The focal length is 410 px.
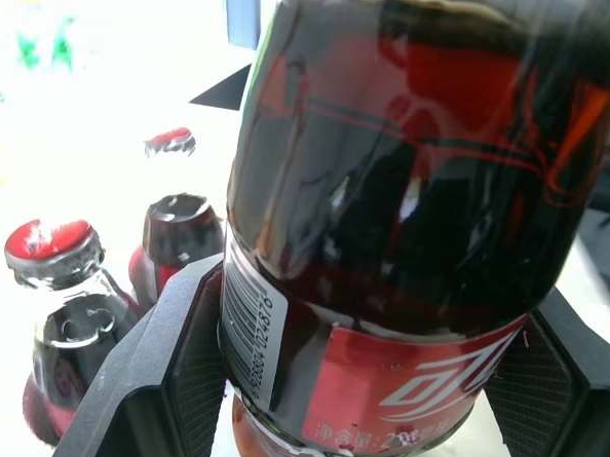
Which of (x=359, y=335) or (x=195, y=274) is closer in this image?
(x=359, y=335)

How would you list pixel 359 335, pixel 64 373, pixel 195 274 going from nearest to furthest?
pixel 359 335, pixel 195 274, pixel 64 373

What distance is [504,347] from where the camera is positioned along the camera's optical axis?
0.06 m

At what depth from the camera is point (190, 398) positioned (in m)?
0.07

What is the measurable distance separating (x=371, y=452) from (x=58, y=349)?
0.13 m

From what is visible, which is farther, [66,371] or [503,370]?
[66,371]

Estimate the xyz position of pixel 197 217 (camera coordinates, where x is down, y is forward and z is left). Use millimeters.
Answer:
(-6, 218, 58)

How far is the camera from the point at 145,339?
65mm

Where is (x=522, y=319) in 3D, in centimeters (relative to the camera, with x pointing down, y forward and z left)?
(1.4, 6.1, -3.3)

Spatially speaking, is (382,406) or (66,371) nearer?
(382,406)

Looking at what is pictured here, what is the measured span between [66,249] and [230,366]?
0.09 meters

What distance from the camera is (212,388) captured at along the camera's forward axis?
0.07m

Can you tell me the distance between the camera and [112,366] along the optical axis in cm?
6.2

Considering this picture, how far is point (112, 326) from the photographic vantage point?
6.04 inches

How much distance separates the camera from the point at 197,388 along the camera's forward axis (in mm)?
68

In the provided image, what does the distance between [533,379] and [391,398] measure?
0.03m

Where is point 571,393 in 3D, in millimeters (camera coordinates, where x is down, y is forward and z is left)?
(25, 59, -40)

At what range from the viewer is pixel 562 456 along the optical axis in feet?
0.20

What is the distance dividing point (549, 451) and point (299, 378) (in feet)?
0.14

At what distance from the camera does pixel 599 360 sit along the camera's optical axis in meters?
0.06

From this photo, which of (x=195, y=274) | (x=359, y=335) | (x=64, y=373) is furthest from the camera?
(x=64, y=373)

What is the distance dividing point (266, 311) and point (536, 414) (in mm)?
49
